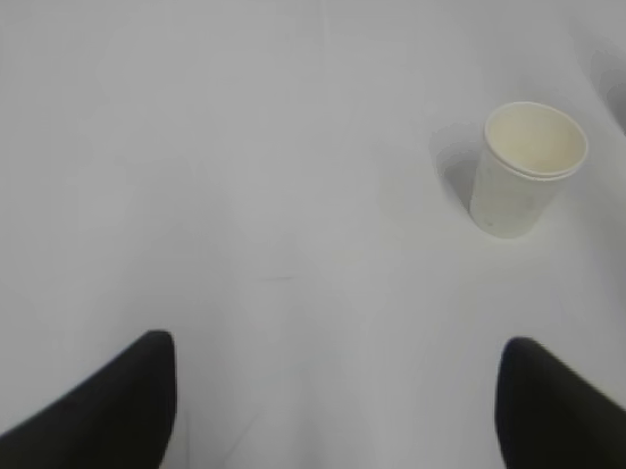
depth reading for the table at (195, 130) (metres) ... 0.505
measured depth of the point at (263, 265) (metres) ... 0.413
distance between the table at (195, 130) and the point at (263, 265) (metres) ... 0.164
